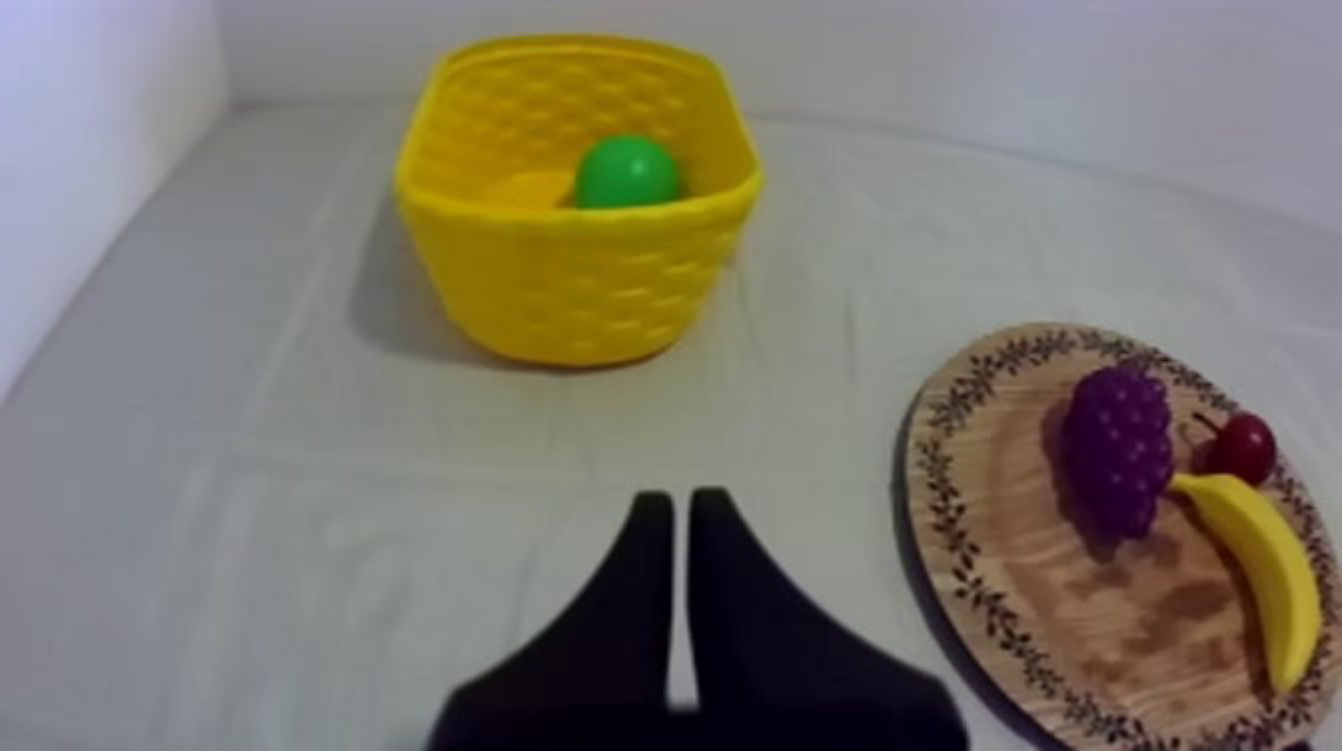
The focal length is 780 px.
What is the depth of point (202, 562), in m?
0.336
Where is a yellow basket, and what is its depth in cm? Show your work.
Location: (580, 280)
Opposite edges: (396, 200), (755, 200)
Apparent span = 755 − 396 = 359 px
Real span ≈ 18.3 cm
Distance = focal length × real span / apparent span = 780 × 18.3 / 359 = 39.8 cm
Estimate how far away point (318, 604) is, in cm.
33.0
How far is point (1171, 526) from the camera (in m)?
0.393
